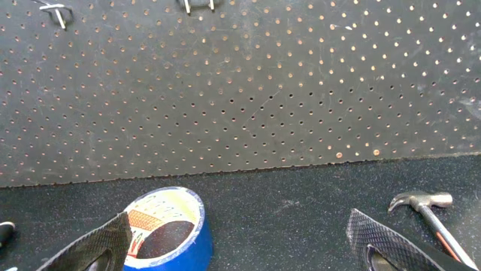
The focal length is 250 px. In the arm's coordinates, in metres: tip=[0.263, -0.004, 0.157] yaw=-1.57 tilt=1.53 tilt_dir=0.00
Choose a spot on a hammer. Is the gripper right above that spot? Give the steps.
Hammer: at (418, 199)
Where the gripper would land: below the image
Error right in the image ≈ 0.179 m
Error up in the image ≈ 0.125 m
Image right, in the arm's axes = (cos(yaw), sin(yaw)) = (cos(-1.57), sin(-1.57)) = (0.001, -1.000)
Image up, in the arm's axes = (-sin(yaw), cos(yaw)) = (1.000, 0.001)
Move = error right * image right + error up * image up = 0.179 * (0.001, -1.000) + 0.125 * (1.000, 0.001) = (0.125, -0.179) m
Goal = tip + move = (0.263, -0.004) + (0.125, -0.179) = (0.388, -0.183) m
Length of the move = sqrt(0.125^2 + (-0.179)^2) = 0.218 m
Lined up (within 0.02 m)? 0.218 >= 0.02, so no
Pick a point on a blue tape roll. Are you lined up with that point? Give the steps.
Blue tape roll: at (189, 258)
Where the gripper would land: below the image
Error right in the image ≈ -0.053 m
Error up in the image ≈ 0.055 m
Image right, in the arm's axes = (cos(yaw), sin(yaw)) = (cos(-1.57), sin(-1.57)) = (0.001, -1.000)
Image up, in the arm's axes = (-sin(yaw), cos(yaw)) = (1.000, 0.001)
Move = error right * image right + error up * image up = -0.053 * (0.001, -1.000) + 0.055 * (1.000, 0.001) = (0.055, 0.053) m
Goal = tip + move = (0.263, -0.004) + (0.055, 0.053) = (0.318, 0.049) m
Length of the move = sqrt(0.055^2 + 0.053^2) = 0.076 m
Lined up (within 0.02 m)? 0.076 >= 0.02, so no
